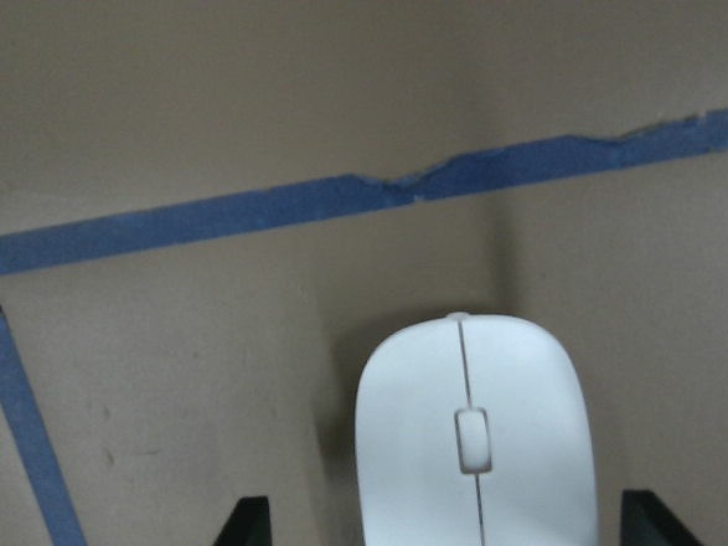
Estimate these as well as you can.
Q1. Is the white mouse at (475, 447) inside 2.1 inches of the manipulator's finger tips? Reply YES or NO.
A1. YES

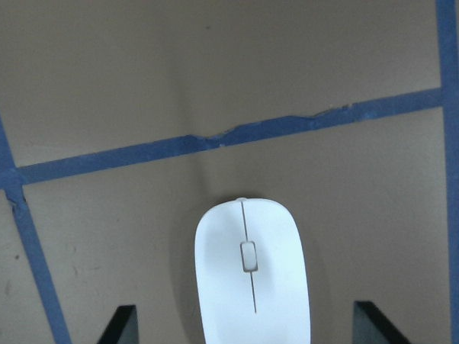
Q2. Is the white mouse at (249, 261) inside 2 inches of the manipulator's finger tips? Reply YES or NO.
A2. YES

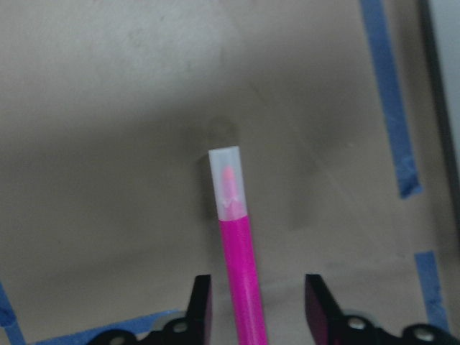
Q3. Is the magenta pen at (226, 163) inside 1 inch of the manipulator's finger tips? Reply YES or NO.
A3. NO

